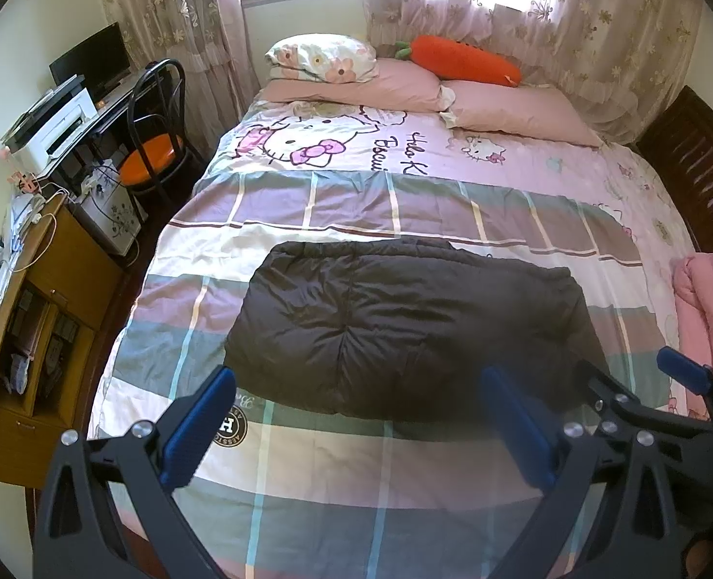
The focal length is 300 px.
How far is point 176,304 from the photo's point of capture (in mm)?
568

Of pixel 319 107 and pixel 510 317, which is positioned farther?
pixel 319 107

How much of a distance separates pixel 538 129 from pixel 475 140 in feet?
0.893

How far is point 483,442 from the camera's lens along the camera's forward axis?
444 mm

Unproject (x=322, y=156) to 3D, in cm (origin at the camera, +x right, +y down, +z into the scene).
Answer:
(-9.6, -37.3, 78.1)

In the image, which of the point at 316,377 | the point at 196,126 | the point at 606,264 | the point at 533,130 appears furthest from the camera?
the point at 196,126

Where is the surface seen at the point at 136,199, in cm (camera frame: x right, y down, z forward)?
(-115.6, -46.8, 121.1)

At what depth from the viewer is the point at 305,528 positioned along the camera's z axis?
0.371 metres

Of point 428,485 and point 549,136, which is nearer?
point 428,485

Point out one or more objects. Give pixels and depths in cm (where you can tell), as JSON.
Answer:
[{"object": "dark brown puffy jacket", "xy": [405, 322], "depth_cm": 41.5}, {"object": "wooden cabinet", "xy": [31, 322]}]

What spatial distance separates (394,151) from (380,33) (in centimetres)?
69.1

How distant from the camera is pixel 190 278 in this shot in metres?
0.596

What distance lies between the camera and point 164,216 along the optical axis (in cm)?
136.9

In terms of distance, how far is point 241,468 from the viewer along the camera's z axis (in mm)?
414

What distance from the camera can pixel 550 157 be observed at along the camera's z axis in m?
0.786

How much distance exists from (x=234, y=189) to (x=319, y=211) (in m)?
0.263

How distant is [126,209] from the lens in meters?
1.188

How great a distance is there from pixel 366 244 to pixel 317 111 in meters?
0.712
